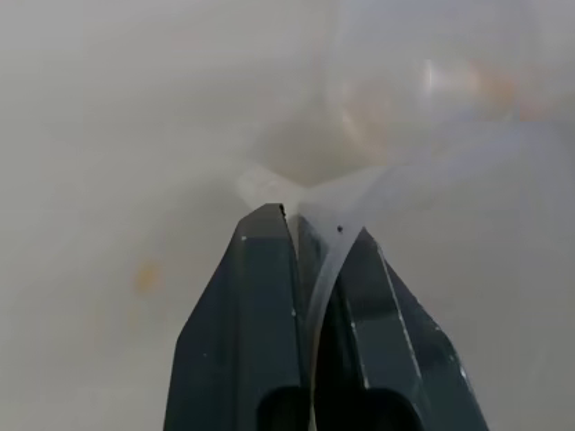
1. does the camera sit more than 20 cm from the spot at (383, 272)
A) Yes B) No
B)
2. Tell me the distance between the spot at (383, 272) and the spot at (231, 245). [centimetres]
2 cm.
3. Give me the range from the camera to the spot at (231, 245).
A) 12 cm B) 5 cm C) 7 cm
C)
